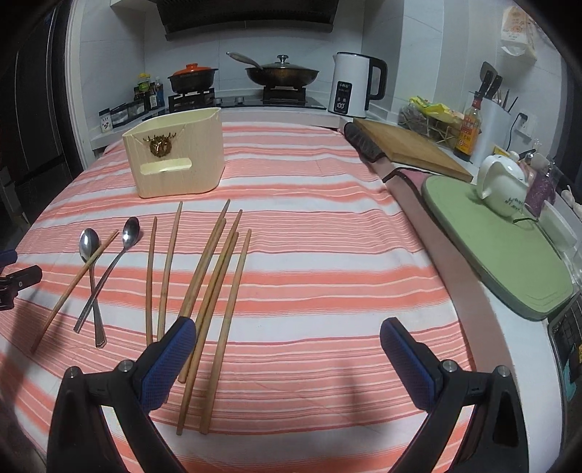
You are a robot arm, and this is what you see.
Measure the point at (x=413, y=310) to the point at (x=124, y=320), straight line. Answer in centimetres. 30.0 cm.
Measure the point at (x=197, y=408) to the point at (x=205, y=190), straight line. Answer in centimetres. 31.6 cm.
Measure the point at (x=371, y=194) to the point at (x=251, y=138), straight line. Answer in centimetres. 36.7 cm.
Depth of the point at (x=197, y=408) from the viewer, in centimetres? 13.3 cm.
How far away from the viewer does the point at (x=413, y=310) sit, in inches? 7.9 in.
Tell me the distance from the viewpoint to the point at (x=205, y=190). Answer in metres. 0.345 m.
